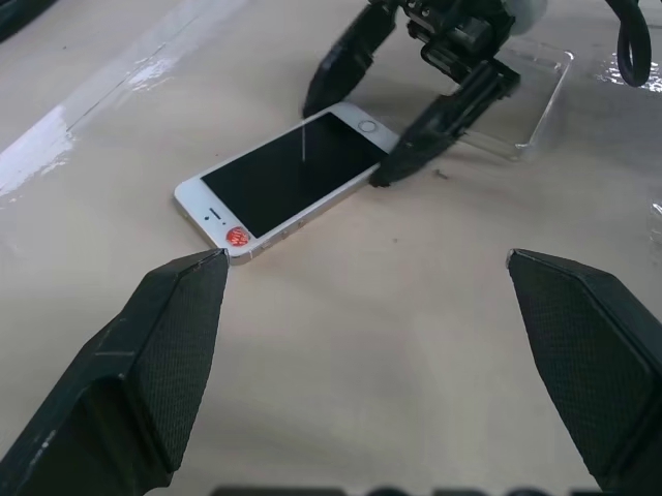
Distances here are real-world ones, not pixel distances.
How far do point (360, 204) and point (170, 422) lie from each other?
0.151 meters

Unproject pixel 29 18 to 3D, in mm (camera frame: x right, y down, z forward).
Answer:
(-219, -169, 293)

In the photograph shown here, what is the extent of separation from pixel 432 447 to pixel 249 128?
7.34 inches

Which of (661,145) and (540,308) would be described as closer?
(540,308)

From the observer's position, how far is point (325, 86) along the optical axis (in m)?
0.233

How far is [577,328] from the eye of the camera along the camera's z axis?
74 mm

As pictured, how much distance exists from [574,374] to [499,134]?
192mm

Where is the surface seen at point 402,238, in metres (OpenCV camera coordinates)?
(0.034, -0.005, 0.192)

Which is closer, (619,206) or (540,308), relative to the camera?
(540,308)

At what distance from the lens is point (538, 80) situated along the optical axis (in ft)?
0.882

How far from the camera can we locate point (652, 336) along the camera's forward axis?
6.2 cm

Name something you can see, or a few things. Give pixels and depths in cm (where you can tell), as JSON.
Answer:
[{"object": "phone", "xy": [290, 175], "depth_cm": 20.7}, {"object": "clear case", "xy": [522, 92]}]

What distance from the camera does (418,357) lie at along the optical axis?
156 millimetres

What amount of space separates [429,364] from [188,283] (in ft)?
0.349

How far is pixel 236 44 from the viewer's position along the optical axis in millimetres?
287

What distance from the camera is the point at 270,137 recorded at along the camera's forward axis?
0.230 m

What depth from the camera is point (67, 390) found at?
2.20 inches

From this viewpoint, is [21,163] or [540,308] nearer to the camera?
[540,308]
